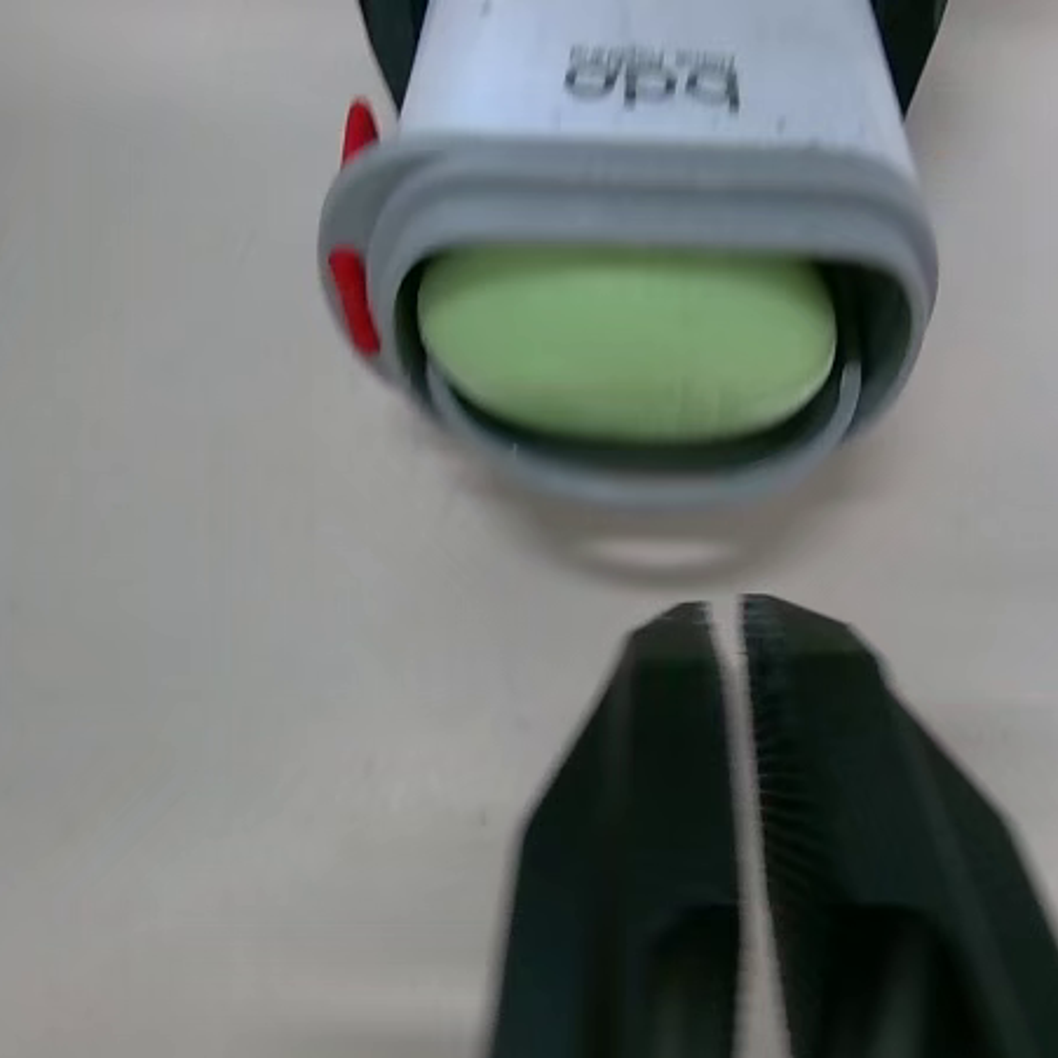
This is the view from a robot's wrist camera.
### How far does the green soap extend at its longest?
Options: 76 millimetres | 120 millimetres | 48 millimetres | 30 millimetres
48 millimetres

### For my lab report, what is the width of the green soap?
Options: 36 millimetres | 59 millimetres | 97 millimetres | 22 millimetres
22 millimetres

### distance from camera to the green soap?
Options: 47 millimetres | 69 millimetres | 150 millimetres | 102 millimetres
102 millimetres

